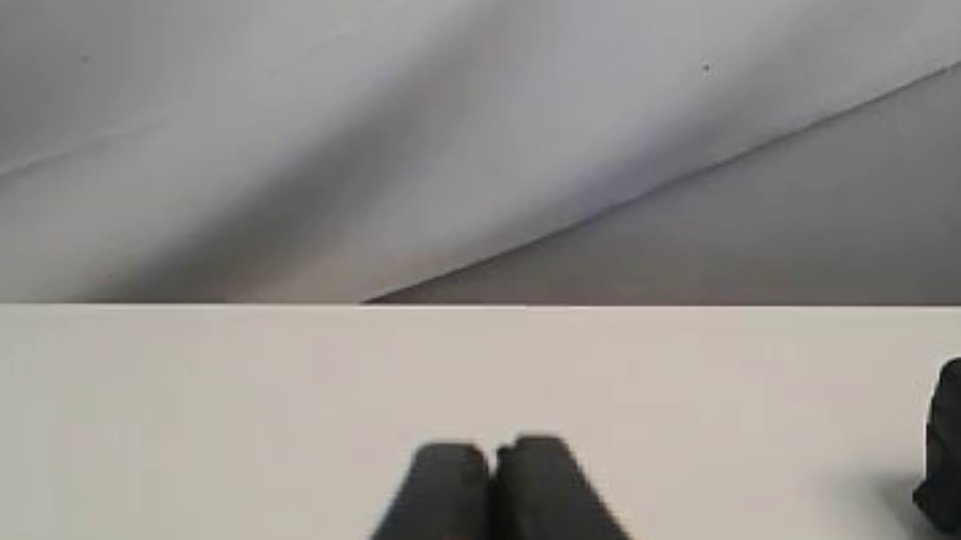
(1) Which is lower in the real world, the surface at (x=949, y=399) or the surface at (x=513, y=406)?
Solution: The surface at (x=513, y=406).
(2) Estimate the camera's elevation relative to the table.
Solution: Approximately 301 mm.
